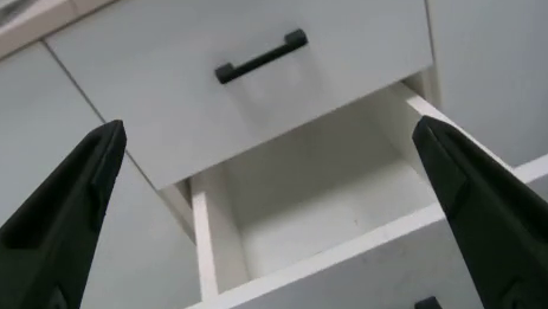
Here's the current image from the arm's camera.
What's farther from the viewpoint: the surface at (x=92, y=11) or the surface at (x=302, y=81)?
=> The surface at (x=302, y=81).
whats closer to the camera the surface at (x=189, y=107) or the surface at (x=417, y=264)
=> The surface at (x=417, y=264).
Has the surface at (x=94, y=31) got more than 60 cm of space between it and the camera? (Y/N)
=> N.
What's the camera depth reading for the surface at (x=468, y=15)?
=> 46.4 cm.
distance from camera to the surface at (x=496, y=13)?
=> 47.2 cm.
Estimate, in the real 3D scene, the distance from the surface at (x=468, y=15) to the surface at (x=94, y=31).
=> 41.0 cm.
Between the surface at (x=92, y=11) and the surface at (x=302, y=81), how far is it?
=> 23.1 cm.
